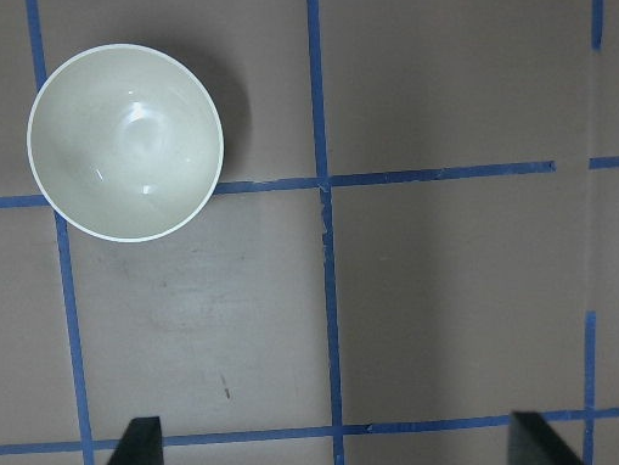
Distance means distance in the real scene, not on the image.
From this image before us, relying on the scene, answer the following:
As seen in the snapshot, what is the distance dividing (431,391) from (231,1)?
0.396m

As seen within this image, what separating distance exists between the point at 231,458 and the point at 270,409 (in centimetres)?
6.2

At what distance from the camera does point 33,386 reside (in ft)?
1.718

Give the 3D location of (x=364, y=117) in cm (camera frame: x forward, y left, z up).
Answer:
(49.5, -4.8, 10.1)

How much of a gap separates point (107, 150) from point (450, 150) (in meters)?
0.304

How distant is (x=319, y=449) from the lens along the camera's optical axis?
0.545 m

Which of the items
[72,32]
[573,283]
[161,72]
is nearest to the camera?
[161,72]

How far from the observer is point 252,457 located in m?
0.544

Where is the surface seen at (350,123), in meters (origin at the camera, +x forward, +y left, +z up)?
(0.495, -0.036, 0.096)

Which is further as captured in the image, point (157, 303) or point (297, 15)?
point (157, 303)

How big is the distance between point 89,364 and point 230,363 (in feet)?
0.434

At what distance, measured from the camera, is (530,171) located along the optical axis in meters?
0.508

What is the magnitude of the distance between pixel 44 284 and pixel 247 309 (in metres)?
0.188

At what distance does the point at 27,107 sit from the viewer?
1.591 feet

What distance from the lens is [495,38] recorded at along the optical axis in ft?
1.600

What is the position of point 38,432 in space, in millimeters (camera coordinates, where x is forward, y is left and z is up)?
(531, 259, -191)

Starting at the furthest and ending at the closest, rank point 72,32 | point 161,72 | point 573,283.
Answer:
point 573,283 → point 72,32 → point 161,72

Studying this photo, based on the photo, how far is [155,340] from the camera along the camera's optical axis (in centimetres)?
52.1

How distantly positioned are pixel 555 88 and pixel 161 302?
15.69 inches

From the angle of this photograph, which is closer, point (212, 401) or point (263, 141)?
point (263, 141)

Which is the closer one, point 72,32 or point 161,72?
point 161,72

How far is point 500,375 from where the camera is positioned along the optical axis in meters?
0.539

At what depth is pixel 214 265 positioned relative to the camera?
51.3cm
